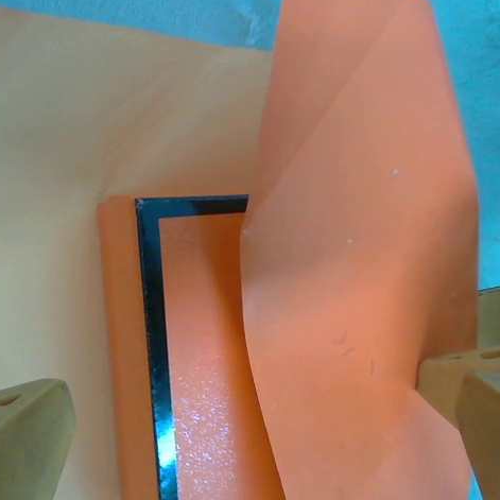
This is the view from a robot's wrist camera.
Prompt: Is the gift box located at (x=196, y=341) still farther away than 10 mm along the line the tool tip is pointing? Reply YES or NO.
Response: YES

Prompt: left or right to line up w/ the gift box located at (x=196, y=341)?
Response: left

